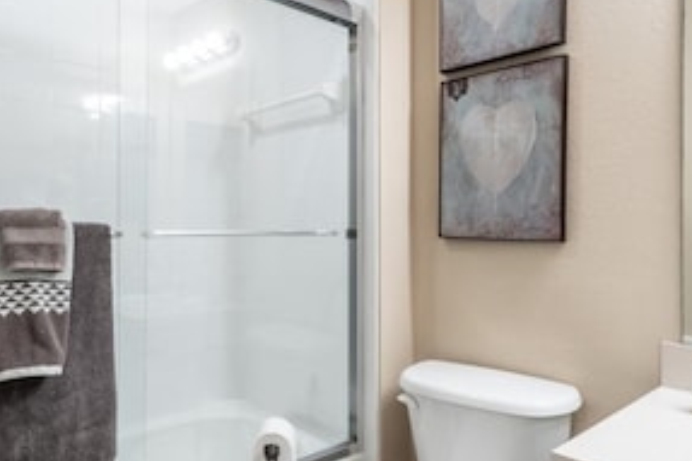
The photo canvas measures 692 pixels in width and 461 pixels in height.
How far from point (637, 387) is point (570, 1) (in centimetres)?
98

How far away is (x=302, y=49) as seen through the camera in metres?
1.85

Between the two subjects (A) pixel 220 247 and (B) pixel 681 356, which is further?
(A) pixel 220 247

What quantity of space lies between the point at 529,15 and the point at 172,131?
45.6 inches

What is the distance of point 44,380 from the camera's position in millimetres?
1127

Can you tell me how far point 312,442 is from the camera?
5.86ft

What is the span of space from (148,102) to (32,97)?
32 centimetres

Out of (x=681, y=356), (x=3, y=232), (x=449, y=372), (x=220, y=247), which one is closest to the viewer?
(x=3, y=232)

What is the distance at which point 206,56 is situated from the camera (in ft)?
6.03

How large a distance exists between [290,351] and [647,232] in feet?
3.82

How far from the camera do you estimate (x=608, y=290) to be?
1403 mm

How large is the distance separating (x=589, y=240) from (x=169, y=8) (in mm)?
1320

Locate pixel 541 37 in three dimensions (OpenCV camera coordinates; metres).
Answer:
(0.52, -0.52, 1.48)

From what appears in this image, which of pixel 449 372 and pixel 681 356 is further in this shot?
pixel 449 372

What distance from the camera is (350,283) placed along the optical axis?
1.83 meters

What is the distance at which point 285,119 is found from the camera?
77.0 inches

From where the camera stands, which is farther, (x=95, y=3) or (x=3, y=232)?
(x=95, y=3)

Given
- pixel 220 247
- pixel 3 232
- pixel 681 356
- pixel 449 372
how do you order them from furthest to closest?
1. pixel 220 247
2. pixel 449 372
3. pixel 681 356
4. pixel 3 232

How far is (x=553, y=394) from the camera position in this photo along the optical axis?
1.41 metres

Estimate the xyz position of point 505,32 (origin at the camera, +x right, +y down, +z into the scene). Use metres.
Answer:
(0.45, -0.56, 1.57)

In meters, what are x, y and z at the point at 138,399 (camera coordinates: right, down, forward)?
(-0.59, 0.48, 1.61)

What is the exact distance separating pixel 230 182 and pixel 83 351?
893 millimetres

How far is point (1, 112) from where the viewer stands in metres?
1.56
